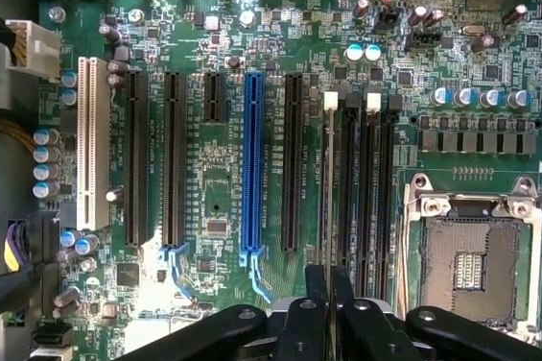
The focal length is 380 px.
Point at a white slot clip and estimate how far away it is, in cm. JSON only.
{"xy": [330, 101], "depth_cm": 18.0}
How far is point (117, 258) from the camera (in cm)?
20.3
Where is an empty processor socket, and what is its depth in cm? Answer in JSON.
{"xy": [468, 263], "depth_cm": 19.9}
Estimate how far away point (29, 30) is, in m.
0.174
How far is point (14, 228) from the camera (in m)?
0.175
